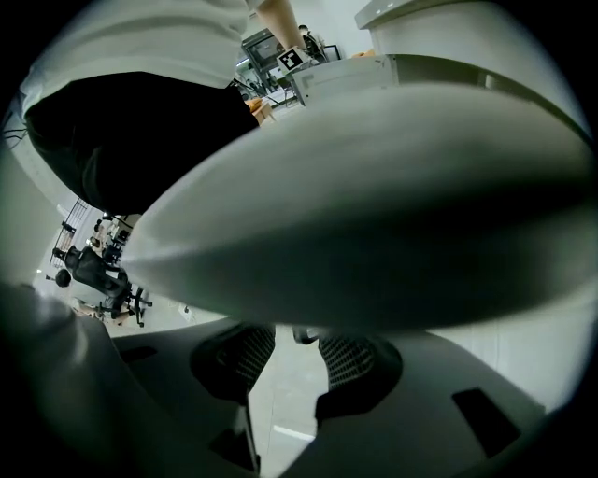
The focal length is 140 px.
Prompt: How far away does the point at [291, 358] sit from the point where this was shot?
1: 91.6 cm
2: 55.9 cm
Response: 2: 55.9 cm

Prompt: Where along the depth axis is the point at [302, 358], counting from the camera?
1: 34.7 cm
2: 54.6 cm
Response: 2: 54.6 cm

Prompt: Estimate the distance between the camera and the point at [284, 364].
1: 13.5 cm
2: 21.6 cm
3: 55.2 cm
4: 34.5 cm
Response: 3: 55.2 cm

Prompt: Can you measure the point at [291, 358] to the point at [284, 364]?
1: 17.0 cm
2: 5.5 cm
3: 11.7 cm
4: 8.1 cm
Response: 2: 5.5 cm

